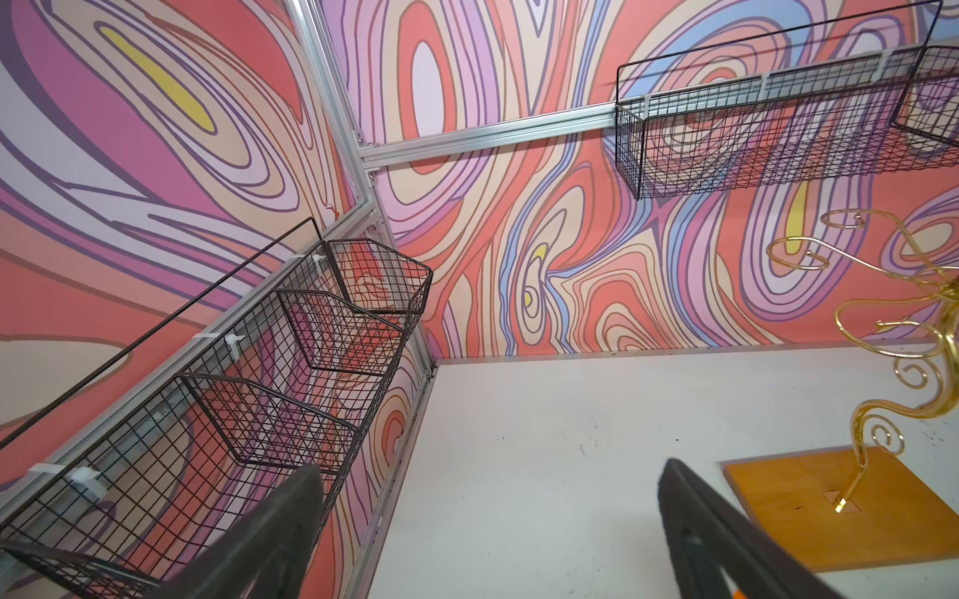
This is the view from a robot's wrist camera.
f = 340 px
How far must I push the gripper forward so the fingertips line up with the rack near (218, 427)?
About 0.167 m, forward only.
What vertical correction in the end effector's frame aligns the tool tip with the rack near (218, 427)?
It's 0.160 m down in the gripper's frame.
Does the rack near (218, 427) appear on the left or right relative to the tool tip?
Confirmed: left.
